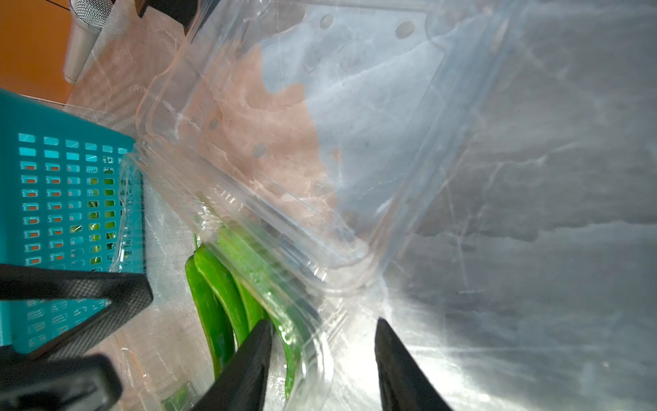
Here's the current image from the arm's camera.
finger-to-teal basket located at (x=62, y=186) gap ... 27.6 cm
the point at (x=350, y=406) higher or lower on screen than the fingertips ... lower
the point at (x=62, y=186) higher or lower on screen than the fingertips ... higher
